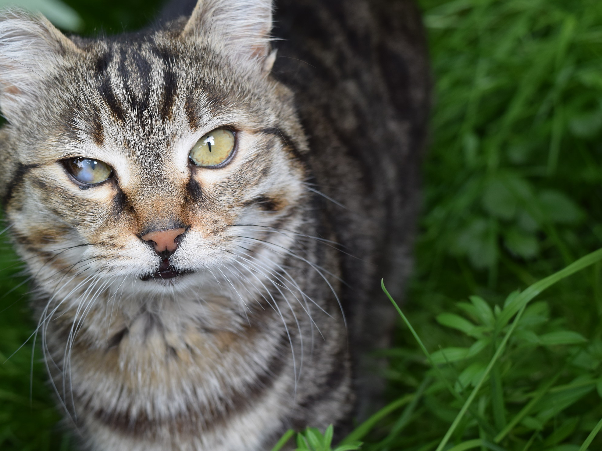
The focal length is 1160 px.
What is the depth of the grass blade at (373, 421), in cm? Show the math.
Endpoints: (343, 444), (410, 393)
Real size ≈ 3.7 cm
Size in the image = √((410 − 343)² + (444 − 393)²) = 84 px
Distance = focal length × real size ÷ size in the image = 1160 × 3.7 ÷ 84 = 51.1 cm
